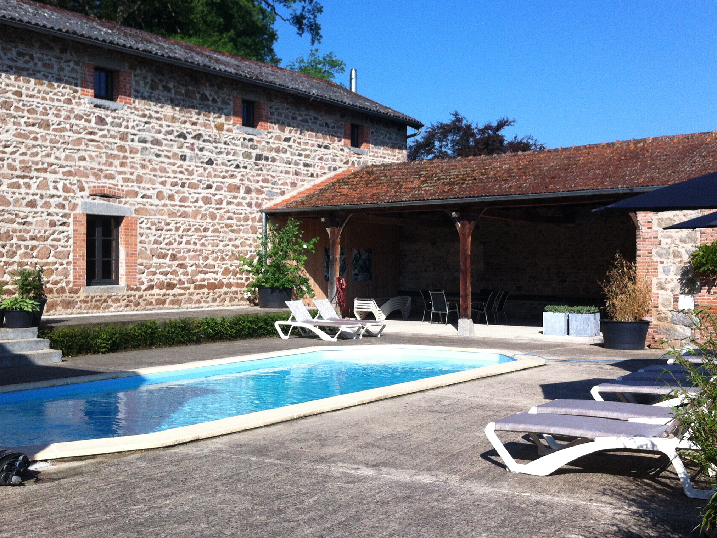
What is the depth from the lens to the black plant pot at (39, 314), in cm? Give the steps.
Edges: (40, 298), (38, 327)
Physical size across the line of sight ~ 37.0 cm
Apparent size = sqrt((40 - 38)**2 + (327 - 298)**2) = 29 px
Focal length ~ 750 px
Distance = focal length * physical size / apparent size = 750 * 37.0 / 29 = 956.9 cm
